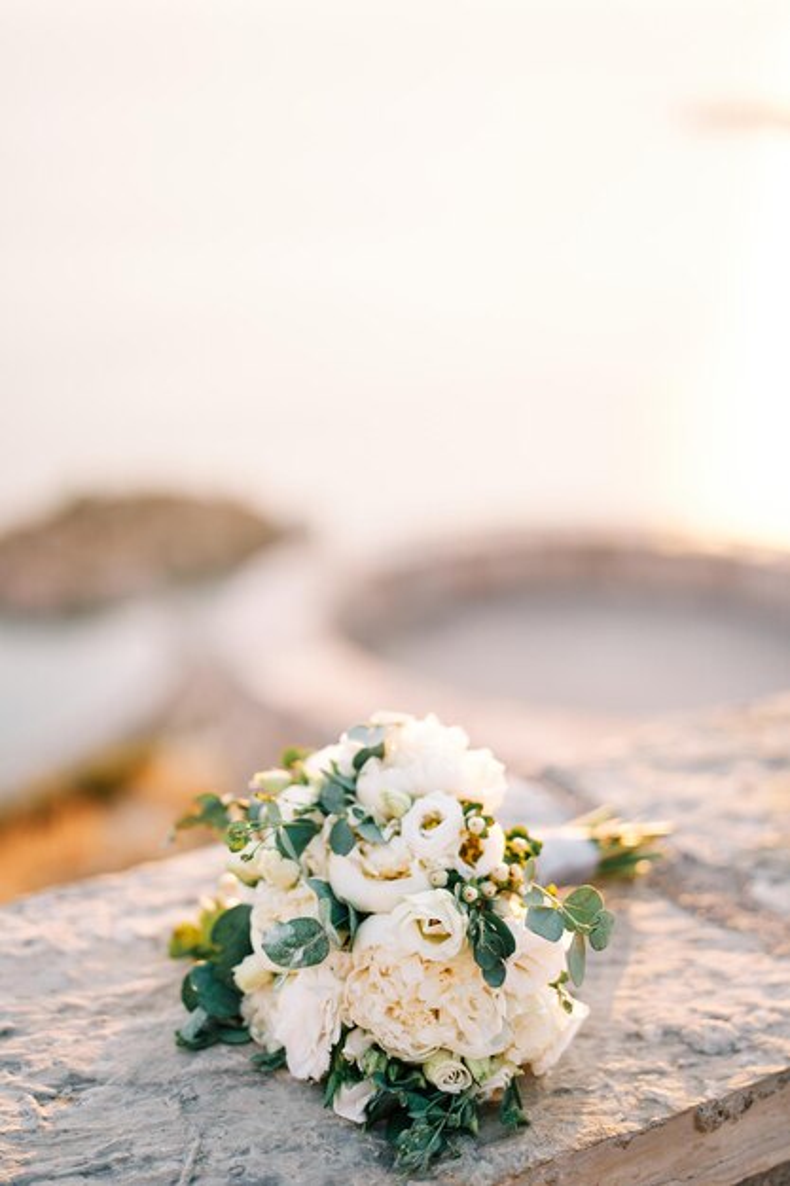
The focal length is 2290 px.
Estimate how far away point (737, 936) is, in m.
1.634
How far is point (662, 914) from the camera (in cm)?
167.7
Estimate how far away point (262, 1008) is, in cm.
148.8
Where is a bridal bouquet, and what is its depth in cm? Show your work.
Position in the image: (391, 933)
Endpoints: (281, 766), (516, 1126)
Span in pixels = √((516 - 281)² + (1126 - 766)²) = 430 px
True span ≈ 26.9 cm
Distance from the camera = focal length · true span / span in pixels = 2290 · 26.9 / 430 = 143.3 cm
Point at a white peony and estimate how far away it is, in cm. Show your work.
Position in the image: (421, 999)
Endpoints: (353, 965), (506, 1042)
Span in pixels = √((506 - 353)² + (1042 - 965)²) = 171 px
True span ≈ 10.6 cm
Distance from the camera = focal length · true span / span in pixels = 2290 · 10.6 / 171 = 142.0 cm
